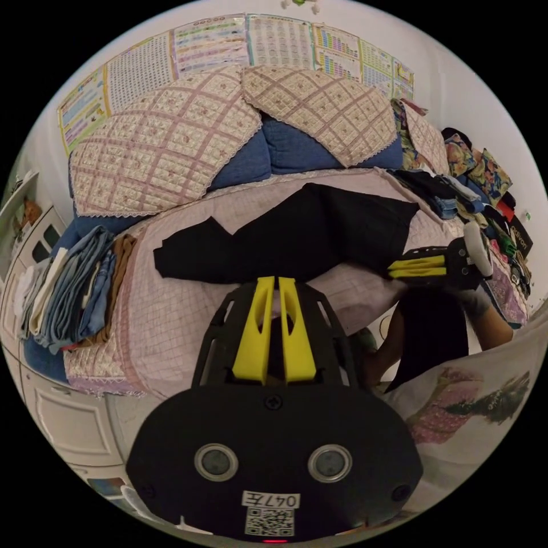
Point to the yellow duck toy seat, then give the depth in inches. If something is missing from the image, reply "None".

None

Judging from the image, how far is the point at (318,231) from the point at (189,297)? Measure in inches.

15.1

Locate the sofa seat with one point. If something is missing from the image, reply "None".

(172,318)

